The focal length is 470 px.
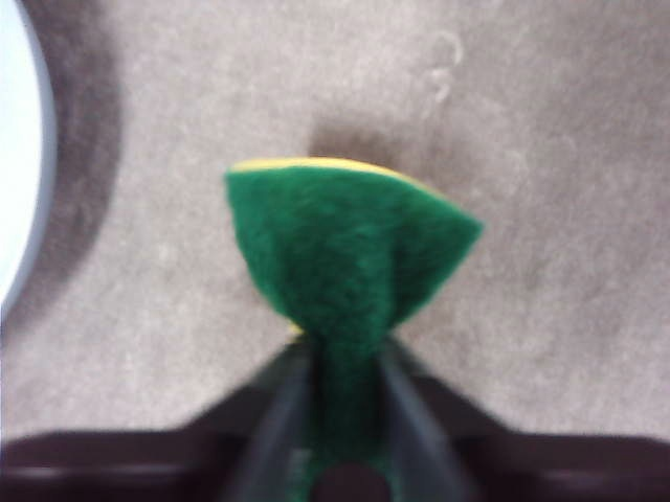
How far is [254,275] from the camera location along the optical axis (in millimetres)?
126

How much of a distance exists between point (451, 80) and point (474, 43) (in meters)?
0.014

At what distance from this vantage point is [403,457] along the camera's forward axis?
68 mm

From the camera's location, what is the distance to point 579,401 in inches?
6.28

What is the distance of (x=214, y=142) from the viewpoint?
0.166m

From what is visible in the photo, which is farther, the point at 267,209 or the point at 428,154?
the point at 428,154

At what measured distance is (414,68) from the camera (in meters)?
0.159

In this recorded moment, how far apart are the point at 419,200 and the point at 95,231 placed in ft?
0.389

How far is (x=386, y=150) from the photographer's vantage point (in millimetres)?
161

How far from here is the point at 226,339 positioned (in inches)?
6.64

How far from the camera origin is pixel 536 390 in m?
0.161

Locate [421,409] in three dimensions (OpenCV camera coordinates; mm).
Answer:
(13, 27, 78)

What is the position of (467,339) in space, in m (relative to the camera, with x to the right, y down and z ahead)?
(0.042, 0.031, 0.162)

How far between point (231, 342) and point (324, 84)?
0.315ft

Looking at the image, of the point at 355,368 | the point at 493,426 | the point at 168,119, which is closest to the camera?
the point at 493,426

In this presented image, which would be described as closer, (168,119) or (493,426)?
(493,426)

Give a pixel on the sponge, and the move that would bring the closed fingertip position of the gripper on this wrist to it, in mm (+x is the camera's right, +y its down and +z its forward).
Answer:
[345,251], offset (1, -25, -16)
